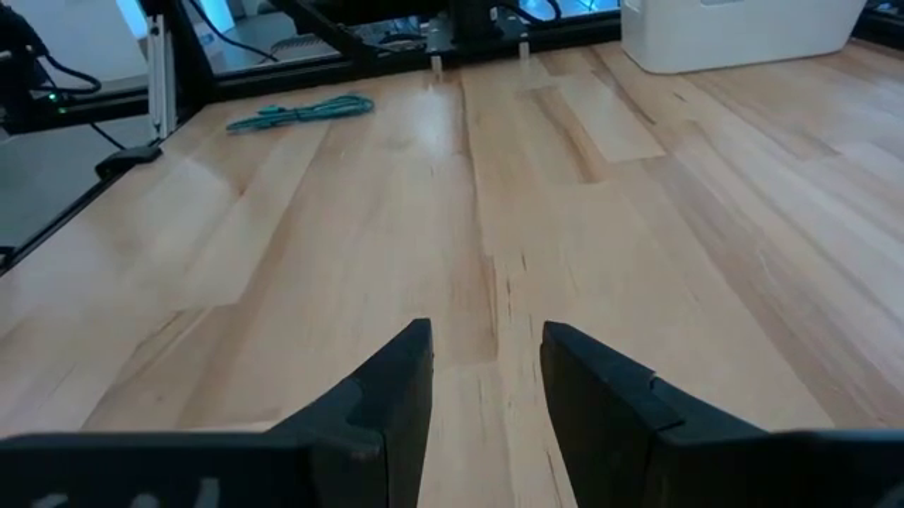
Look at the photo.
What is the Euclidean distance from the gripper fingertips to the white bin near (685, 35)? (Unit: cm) 42.6 cm.
